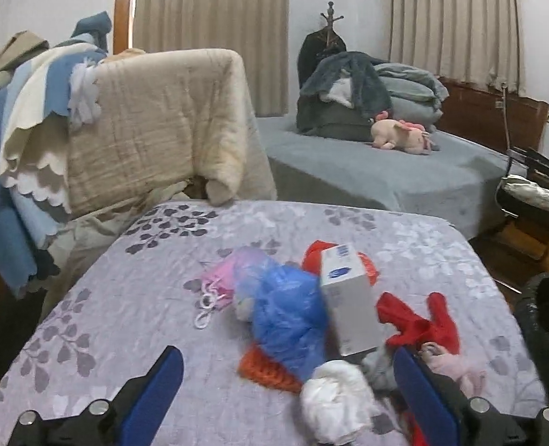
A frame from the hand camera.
Query: What is the depth value of the surface at (469, 268)?
Result: About 33.1cm
Query: Distance of the surface at (121, 138) from the lens?
Result: About 45.1cm
Query: need distance the surface at (415, 195) to the surface at (376, 370)
Result: About 72.1cm
